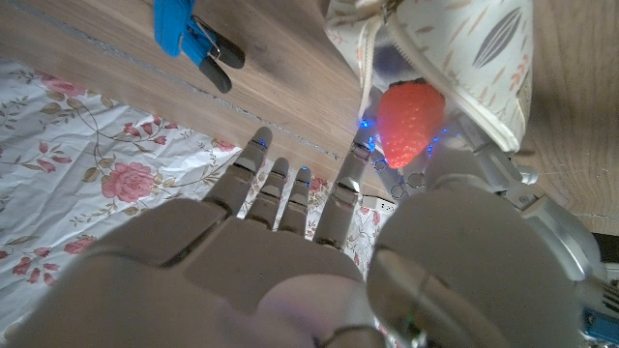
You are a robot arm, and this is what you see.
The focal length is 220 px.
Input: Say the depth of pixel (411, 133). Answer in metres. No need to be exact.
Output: 0.12 m
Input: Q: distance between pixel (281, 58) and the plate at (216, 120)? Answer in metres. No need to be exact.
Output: This image doesn't seem to have a plate in it.
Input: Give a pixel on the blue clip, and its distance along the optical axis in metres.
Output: (189, 35), 0.16 m
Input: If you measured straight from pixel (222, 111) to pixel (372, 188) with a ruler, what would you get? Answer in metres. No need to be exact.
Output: 0.49 m
